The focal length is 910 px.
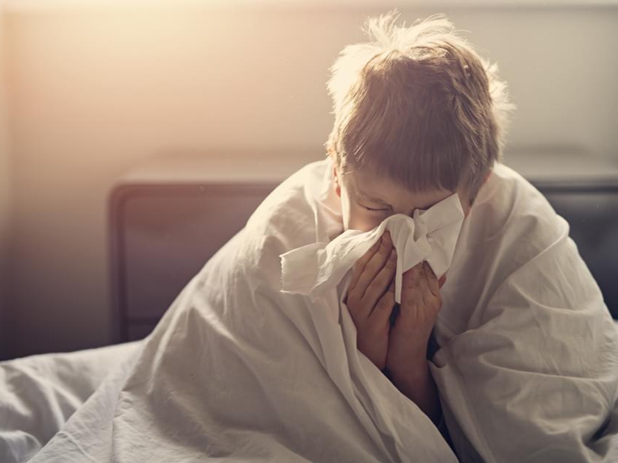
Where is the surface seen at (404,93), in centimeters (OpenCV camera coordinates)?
(11, -15, 103)

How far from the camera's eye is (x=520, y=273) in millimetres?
1092

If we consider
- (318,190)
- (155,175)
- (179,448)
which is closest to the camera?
(179,448)

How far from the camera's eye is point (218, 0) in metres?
1.79

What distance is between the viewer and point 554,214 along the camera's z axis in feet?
3.86

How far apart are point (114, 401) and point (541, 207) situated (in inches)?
23.0

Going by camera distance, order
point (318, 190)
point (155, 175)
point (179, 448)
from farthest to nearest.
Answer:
point (155, 175), point (318, 190), point (179, 448)

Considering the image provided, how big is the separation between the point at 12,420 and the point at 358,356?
1.44 feet

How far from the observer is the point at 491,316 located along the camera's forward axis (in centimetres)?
110

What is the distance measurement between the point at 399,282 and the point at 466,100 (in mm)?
222

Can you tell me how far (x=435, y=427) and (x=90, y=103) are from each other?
1146 millimetres

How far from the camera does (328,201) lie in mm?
1159

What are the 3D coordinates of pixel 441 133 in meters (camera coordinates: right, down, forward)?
(0.15, -0.11, 1.01)

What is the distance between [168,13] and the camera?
1.82 metres

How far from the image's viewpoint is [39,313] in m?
1.95

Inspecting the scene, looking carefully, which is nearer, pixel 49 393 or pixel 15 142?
pixel 49 393

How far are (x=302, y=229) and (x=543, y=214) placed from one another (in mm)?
304

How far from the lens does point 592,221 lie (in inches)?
64.0

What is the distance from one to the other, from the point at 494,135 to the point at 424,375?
0.97 feet

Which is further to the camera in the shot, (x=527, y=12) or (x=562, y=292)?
(x=527, y=12)

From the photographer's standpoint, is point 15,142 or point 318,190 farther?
point 15,142

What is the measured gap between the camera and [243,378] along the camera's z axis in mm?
1052

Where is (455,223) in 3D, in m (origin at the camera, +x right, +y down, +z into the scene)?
(0.16, -0.01, 1.02)
